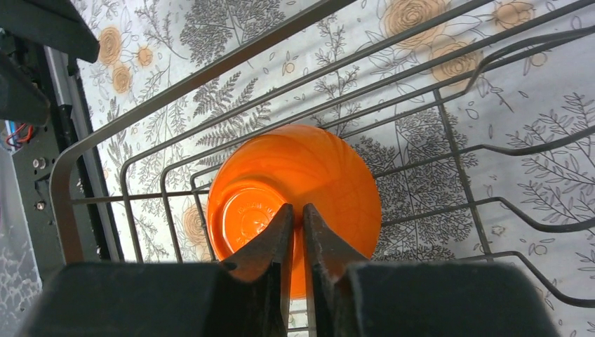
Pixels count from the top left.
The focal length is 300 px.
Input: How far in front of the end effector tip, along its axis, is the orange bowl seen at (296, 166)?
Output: 0.021 metres
